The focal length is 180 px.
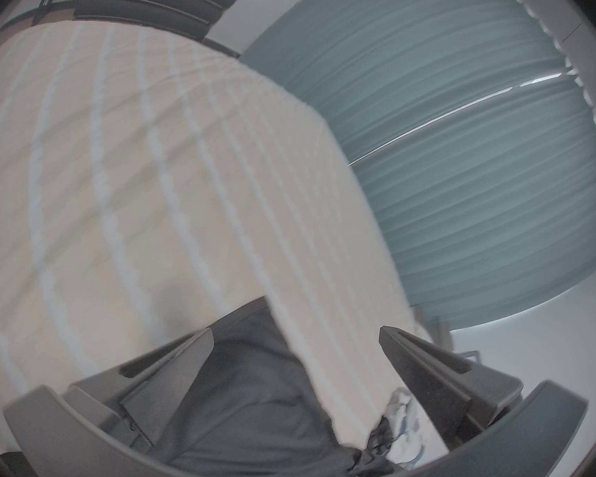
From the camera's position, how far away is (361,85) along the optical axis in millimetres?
1063

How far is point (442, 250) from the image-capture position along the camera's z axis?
3.755 ft

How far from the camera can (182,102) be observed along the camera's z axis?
23.0 centimetres

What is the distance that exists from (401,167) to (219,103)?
48.88 inches

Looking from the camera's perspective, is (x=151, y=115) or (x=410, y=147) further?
(x=410, y=147)

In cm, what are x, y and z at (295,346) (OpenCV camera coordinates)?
(-0.4, 16.2, 24.8)

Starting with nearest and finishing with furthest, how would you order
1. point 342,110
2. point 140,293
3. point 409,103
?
point 140,293 < point 409,103 < point 342,110

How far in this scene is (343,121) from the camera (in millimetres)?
1218

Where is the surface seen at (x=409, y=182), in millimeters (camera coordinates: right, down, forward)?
(794, -401, 1139)

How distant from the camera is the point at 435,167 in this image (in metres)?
1.016

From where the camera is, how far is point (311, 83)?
3.999ft

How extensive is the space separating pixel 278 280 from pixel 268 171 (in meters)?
0.220

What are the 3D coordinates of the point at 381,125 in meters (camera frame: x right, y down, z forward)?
(0.597, -0.803, 1.100)

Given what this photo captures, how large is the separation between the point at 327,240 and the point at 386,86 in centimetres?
133.5

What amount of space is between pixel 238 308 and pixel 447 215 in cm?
144.5

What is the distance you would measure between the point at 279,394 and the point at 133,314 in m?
0.195

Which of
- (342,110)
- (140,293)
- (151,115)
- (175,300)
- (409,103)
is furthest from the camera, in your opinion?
(342,110)

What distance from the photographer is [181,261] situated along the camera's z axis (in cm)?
17.2

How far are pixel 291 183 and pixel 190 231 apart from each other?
0.272m

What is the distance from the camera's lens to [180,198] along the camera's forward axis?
193 millimetres

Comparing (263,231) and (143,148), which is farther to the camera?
(263,231)

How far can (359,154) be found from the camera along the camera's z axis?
1246mm
